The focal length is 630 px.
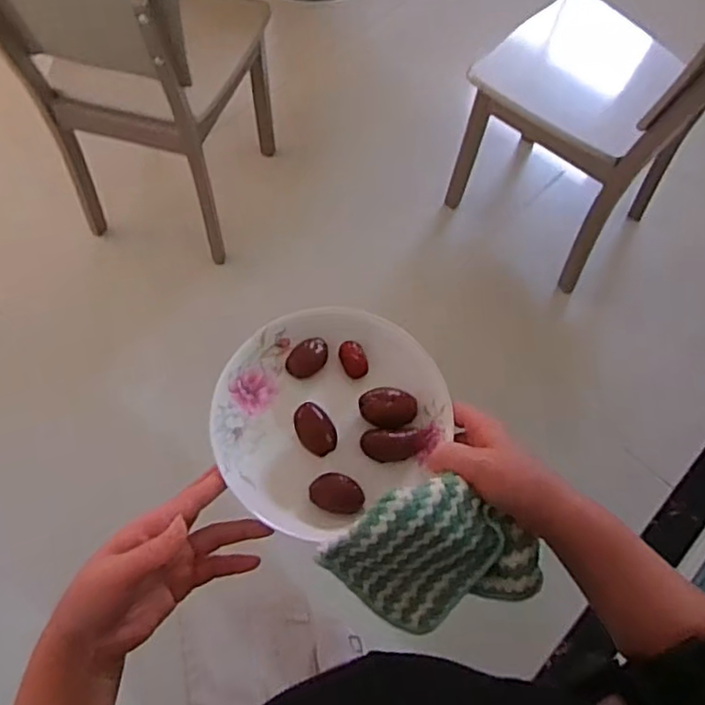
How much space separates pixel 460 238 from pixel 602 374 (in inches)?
20.08

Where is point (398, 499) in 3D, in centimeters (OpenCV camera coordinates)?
(2.9, 9.3, 39.9)

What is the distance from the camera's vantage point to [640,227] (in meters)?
1.646

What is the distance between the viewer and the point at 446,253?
173.6 centimetres

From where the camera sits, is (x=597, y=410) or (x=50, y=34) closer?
(x=50, y=34)

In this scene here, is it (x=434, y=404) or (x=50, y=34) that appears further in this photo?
(x=50, y=34)

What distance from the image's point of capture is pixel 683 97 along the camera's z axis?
42.06 inches

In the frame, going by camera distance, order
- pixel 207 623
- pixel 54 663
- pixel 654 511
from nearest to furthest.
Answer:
pixel 54 663
pixel 207 623
pixel 654 511

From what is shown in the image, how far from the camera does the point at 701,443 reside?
4.651 ft

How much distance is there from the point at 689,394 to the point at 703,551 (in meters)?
0.378

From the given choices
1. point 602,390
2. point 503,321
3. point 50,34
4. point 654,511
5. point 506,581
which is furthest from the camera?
point 503,321

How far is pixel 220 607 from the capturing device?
1.206 meters

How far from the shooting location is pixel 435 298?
1737mm

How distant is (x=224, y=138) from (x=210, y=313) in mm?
445

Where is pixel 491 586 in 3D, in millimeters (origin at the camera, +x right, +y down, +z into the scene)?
(98, 165, 445)

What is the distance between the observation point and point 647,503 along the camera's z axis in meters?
1.327

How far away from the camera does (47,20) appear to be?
1.028m

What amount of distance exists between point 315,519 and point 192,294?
1.266 metres

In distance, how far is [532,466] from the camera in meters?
0.417

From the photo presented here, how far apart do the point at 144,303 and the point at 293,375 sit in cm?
124.3

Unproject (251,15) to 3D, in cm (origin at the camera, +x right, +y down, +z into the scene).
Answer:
(-20.9, -69.7, 130.3)

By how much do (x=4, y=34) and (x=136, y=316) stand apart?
27.62 inches

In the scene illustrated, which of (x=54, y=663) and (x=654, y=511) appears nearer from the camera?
(x=54, y=663)
